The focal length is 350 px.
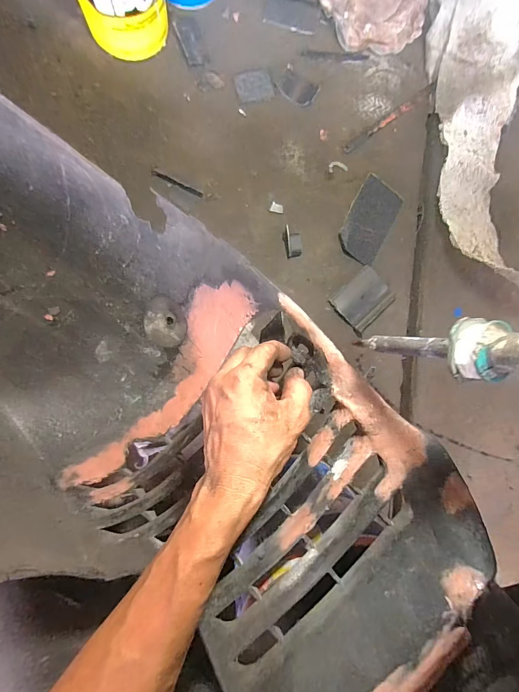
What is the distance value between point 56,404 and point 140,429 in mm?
118

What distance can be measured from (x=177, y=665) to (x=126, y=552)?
113mm

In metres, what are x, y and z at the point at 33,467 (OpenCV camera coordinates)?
(-0.231, 0.124, 0.354)

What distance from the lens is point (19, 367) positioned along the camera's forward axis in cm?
43.7

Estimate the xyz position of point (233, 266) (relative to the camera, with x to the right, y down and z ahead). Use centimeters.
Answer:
(-2.6, -7.7, 33.6)

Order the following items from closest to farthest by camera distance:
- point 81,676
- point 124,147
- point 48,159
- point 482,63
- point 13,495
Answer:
point 81,676 < point 13,495 < point 48,159 < point 124,147 < point 482,63

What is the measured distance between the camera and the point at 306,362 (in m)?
0.325

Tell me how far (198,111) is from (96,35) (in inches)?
6.00

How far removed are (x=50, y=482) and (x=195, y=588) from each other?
21.1 cm

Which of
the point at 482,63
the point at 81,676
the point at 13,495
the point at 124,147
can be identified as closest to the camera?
the point at 81,676

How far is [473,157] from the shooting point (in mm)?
504

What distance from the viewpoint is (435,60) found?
520mm

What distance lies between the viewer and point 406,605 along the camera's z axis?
0.747 feet

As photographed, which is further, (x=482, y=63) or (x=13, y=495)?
(x=482, y=63)

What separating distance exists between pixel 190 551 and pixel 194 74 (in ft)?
1.866

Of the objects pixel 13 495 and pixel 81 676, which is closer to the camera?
pixel 81 676

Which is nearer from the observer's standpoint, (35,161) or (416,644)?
(416,644)

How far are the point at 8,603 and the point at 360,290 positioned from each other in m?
0.532

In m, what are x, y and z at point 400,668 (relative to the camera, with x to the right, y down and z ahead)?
(0.086, 0.197, 0.212)

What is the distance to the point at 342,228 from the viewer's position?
1.633ft

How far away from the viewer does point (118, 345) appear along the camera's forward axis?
442 millimetres

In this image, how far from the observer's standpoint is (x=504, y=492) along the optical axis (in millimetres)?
540

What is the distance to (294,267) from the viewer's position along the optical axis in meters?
0.503
